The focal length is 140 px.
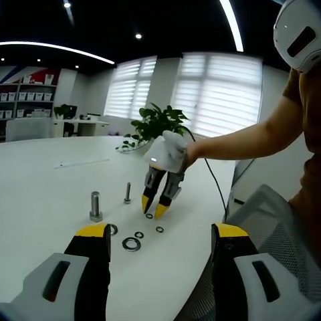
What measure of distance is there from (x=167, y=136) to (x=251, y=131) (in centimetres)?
21.0

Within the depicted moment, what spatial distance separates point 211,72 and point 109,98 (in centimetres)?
300.8

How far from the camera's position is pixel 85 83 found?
158.53 inches

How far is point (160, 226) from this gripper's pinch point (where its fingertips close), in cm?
21.3

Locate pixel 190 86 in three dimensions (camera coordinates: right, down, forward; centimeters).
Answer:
(60.5, -145.1, 247.0)

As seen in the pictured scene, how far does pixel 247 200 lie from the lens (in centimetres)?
32.4

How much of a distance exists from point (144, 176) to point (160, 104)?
2.585m

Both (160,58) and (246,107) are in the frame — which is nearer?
(246,107)

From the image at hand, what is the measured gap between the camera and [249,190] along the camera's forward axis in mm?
1990

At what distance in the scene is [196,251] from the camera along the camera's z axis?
0.243 m

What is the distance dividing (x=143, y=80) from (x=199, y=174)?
10.420 feet

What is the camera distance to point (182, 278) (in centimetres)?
17.4

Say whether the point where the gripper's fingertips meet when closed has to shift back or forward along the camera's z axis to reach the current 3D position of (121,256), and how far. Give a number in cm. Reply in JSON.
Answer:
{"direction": "forward", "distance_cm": 8.6}

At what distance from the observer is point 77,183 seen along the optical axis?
393 mm

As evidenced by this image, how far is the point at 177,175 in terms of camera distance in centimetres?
30.2

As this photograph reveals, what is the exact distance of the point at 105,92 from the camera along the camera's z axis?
3.853 m

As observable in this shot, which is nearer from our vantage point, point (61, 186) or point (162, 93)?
point (61, 186)

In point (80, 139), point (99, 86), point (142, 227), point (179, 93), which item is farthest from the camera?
point (99, 86)

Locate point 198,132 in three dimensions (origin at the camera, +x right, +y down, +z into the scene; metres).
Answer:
(0.698, -0.525, 2.514)

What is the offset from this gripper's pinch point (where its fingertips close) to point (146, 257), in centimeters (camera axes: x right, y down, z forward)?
(-2.3, 11.3, 9.6)

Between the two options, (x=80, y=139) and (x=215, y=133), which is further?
(x=215, y=133)

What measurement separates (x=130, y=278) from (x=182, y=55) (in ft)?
11.244

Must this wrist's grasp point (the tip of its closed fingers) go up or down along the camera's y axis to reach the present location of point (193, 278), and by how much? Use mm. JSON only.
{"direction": "down", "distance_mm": 141}

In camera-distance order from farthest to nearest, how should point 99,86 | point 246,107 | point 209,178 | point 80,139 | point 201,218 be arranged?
point 99,86 > point 246,107 > point 80,139 > point 209,178 > point 201,218

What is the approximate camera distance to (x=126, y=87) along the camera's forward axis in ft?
11.240

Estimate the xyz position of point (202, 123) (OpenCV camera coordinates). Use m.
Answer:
(0.776, -0.677, 2.443)

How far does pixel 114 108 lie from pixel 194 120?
2.412 meters
